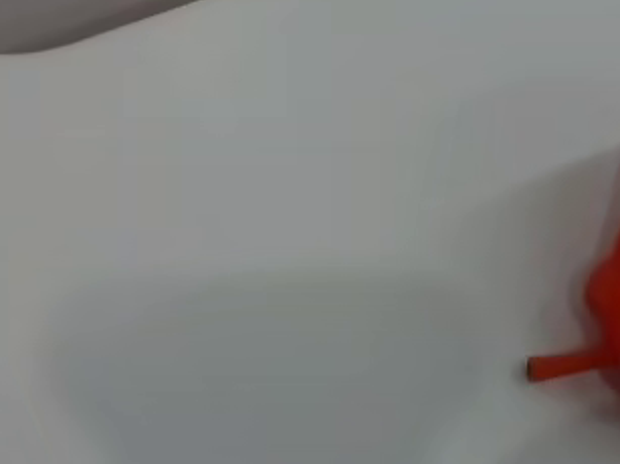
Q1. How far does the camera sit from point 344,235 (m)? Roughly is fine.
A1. 0.32

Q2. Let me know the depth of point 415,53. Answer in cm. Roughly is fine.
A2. 34

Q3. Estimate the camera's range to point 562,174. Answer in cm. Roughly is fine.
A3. 33

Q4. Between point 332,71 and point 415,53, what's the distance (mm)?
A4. 23

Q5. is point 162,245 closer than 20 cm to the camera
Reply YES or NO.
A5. NO

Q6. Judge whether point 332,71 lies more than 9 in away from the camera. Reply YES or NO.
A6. YES

